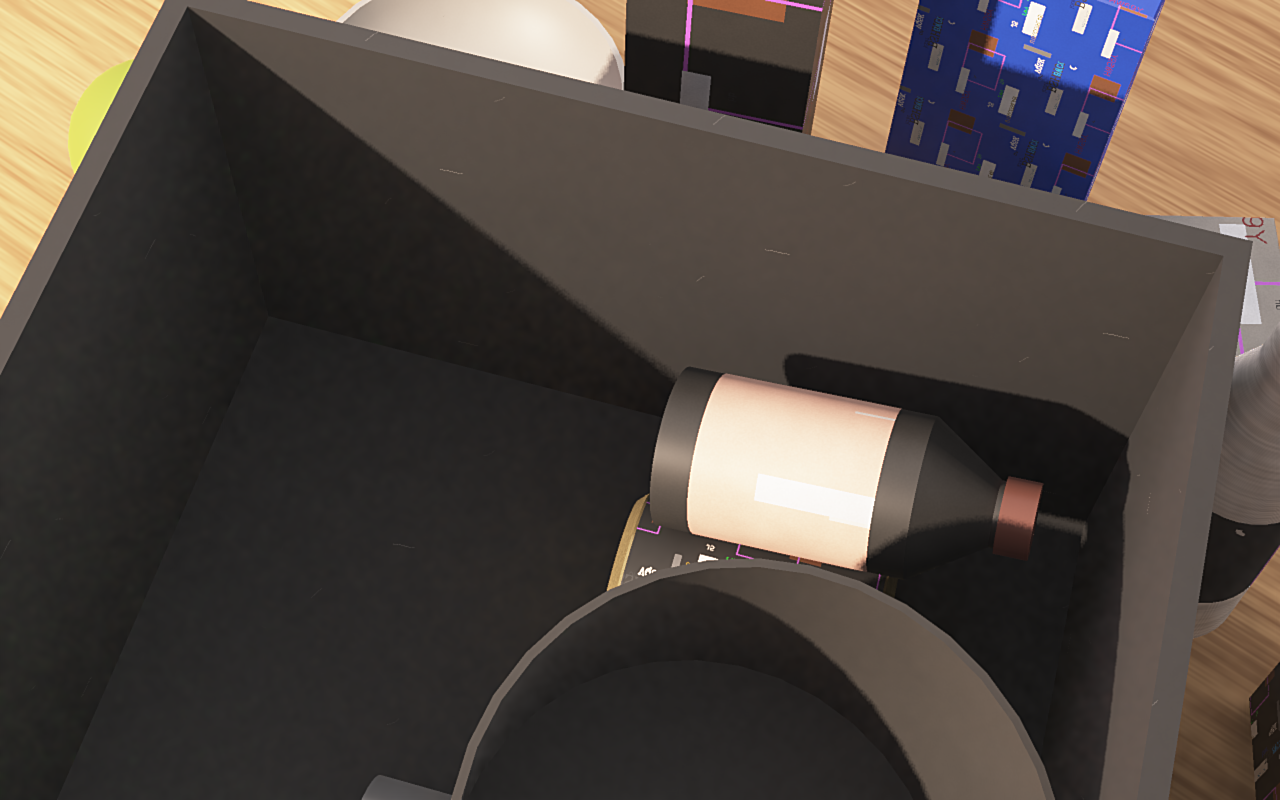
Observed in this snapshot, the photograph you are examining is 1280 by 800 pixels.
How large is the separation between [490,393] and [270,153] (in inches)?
6.39

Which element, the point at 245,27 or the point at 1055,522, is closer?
the point at 245,27

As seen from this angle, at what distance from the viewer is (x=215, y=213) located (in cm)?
80.9

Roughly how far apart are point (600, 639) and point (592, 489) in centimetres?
19.0

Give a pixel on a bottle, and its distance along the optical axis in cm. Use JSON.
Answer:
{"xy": [830, 479], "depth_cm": 73.1}

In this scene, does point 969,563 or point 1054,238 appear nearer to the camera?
point 1054,238

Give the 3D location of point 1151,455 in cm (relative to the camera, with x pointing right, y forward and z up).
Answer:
(18.9, 73.0, -2.1)

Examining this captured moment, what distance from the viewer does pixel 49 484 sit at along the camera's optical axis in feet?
2.331

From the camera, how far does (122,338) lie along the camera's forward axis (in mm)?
744

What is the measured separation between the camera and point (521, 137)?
0.737 m

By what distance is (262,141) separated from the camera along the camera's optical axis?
31.03 inches

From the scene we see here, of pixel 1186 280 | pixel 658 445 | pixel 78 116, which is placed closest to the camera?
pixel 1186 280

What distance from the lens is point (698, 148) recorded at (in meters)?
0.713

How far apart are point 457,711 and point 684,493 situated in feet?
0.499

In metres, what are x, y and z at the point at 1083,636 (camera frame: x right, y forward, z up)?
(0.176, 0.785, -0.094)

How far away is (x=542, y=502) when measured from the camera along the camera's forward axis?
87.1 centimetres

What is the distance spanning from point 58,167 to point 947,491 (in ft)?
1.566

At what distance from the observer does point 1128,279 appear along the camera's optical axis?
2.327 feet
